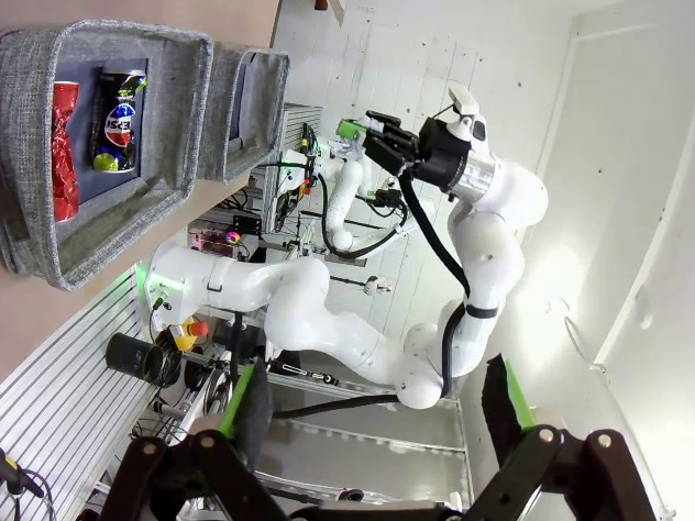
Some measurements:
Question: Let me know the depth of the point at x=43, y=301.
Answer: About 33.0cm from the camera.

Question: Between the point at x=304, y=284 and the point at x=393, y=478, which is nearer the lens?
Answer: The point at x=304, y=284 is nearer the lens.

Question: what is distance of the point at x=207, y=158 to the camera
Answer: Estimated at 57.9cm.

